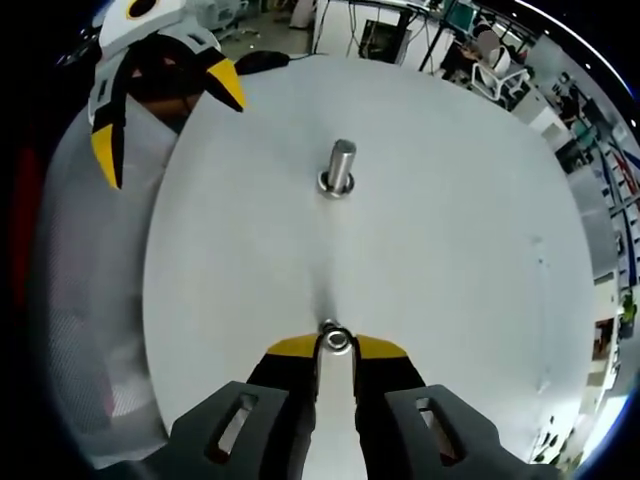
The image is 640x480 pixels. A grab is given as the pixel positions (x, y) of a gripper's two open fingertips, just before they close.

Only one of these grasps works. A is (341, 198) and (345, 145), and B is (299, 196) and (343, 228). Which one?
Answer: A

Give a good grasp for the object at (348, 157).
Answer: [[320, 156], [358, 184]]

